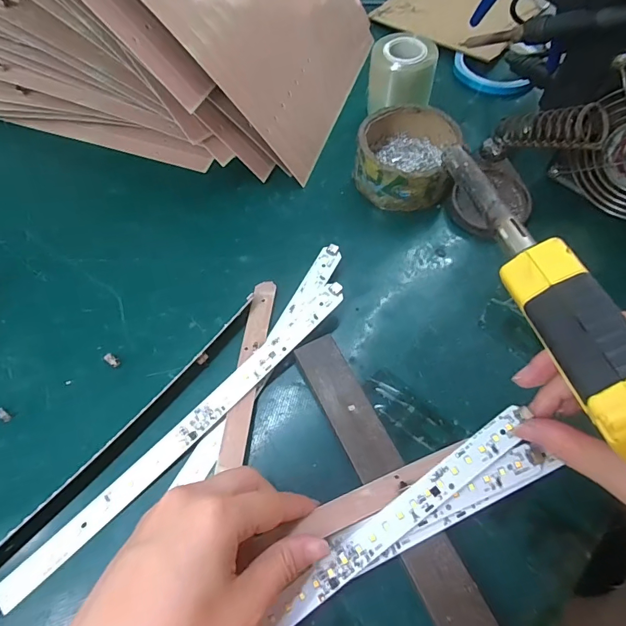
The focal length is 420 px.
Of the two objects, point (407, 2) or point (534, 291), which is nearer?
point (534, 291)

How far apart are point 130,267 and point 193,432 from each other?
0.158 meters

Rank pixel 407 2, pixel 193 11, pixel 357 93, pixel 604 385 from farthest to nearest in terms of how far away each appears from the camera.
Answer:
pixel 407 2 → pixel 357 93 → pixel 193 11 → pixel 604 385

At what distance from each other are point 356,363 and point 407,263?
0.097 m

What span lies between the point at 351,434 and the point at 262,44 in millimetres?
327

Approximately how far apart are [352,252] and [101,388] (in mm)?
222

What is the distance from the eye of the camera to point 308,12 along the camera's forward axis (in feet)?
1.309

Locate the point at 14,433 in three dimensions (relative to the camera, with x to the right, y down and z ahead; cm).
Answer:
(-20.8, 8.4, 29.0)

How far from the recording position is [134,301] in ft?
1.104

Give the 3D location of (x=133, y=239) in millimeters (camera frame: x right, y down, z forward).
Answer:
(-159, -65, 368)

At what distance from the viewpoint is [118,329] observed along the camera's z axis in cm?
32.7

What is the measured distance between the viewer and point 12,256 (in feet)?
1.185

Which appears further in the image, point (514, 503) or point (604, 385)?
point (514, 503)

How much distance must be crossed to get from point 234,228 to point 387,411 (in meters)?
0.204

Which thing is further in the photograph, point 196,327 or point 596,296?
point 196,327

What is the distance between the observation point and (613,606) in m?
0.758

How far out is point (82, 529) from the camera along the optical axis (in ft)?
0.856

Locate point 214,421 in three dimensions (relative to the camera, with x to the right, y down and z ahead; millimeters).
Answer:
(-67, 74, 284)

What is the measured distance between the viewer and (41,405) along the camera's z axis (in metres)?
0.299

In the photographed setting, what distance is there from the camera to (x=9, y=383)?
306 millimetres

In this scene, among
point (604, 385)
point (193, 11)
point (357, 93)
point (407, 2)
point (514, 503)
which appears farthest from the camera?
point (407, 2)

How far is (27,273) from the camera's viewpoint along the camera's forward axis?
354mm

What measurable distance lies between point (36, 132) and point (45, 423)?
0.319 metres
